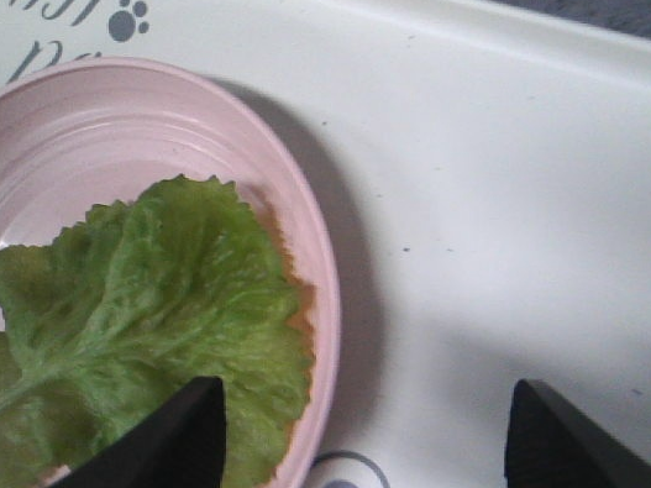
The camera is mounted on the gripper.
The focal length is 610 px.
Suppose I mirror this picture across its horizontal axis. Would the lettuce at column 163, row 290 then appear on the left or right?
left
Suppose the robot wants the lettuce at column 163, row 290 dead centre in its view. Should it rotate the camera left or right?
left
